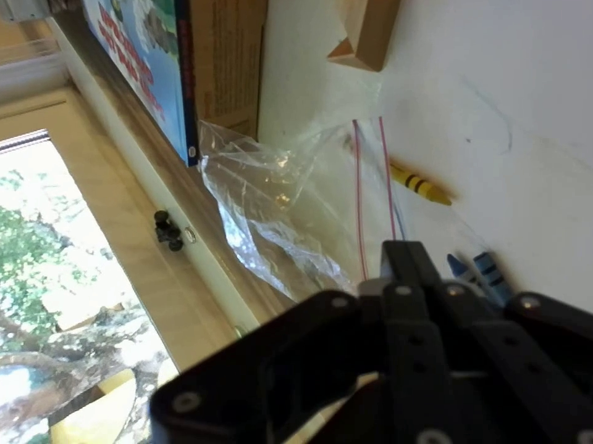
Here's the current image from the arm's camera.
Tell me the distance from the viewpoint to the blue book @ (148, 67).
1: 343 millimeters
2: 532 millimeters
1: 343 millimeters

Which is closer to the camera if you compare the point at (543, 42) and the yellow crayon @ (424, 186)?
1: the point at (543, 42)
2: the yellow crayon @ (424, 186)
1: the point at (543, 42)

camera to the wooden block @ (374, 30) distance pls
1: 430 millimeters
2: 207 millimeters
2: 207 millimeters

